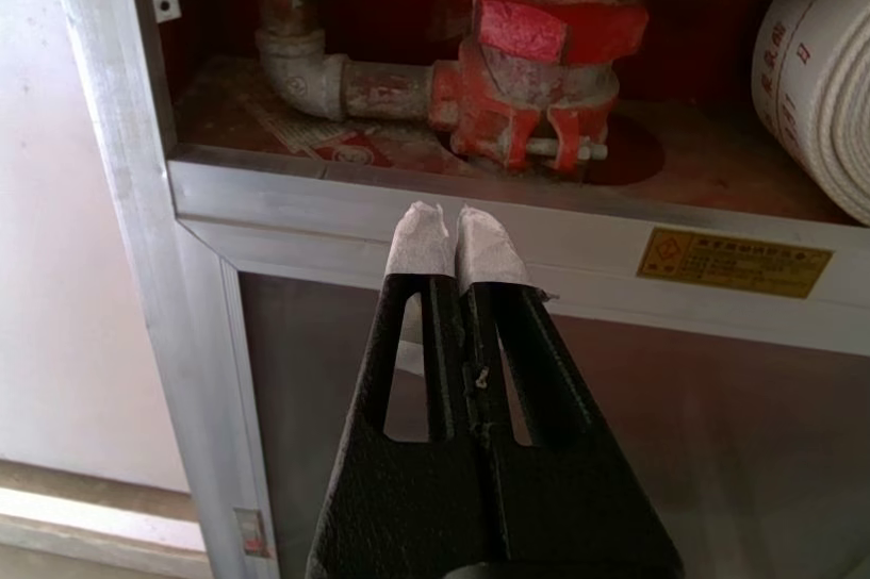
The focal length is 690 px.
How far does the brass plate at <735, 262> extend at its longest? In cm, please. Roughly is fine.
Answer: Around 9 cm.
